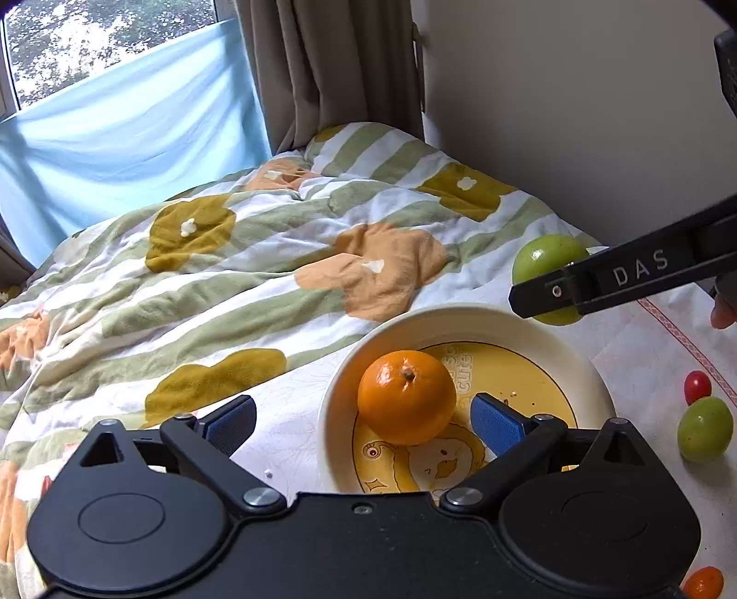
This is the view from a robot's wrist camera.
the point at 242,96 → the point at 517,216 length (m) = 1.069
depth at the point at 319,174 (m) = 0.966
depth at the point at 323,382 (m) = 0.273
